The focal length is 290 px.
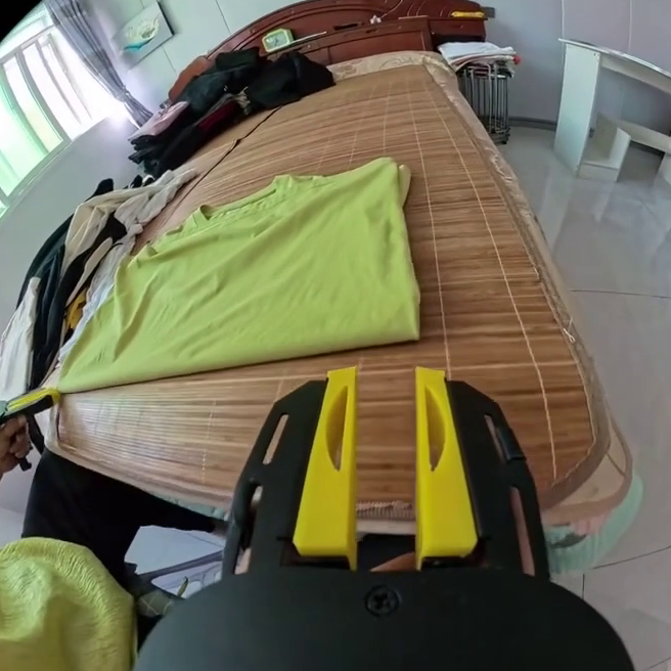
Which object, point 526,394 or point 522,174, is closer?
point 526,394

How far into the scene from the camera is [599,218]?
94.6cm

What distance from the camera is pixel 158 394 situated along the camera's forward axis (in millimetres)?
307

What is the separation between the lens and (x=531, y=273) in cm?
24.7

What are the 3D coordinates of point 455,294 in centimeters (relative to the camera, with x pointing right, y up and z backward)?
(11.2, 4.2, -25.8)

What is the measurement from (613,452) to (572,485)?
10.7 cm

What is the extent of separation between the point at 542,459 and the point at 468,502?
14.0 centimetres

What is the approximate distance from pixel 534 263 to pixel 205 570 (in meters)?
0.876

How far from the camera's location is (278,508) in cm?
6.4

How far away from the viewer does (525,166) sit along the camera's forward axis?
4.215 feet

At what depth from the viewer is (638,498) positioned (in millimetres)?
187

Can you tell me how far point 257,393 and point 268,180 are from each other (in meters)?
0.517

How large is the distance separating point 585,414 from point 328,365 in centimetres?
20.7

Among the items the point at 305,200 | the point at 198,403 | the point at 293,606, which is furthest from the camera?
the point at 305,200

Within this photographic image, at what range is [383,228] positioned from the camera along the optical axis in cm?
35.5

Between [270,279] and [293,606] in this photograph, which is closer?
[293,606]

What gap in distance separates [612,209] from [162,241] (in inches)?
72.56

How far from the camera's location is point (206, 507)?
0.223 m

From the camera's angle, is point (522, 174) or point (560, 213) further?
point (522, 174)

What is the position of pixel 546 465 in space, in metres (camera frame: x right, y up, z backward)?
(0.137, -0.082, -0.141)

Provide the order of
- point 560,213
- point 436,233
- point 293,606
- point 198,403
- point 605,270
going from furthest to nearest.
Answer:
point 560,213, point 605,270, point 436,233, point 198,403, point 293,606

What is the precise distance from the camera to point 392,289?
281 millimetres

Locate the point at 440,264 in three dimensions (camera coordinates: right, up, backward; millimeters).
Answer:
(108, 78, -290)
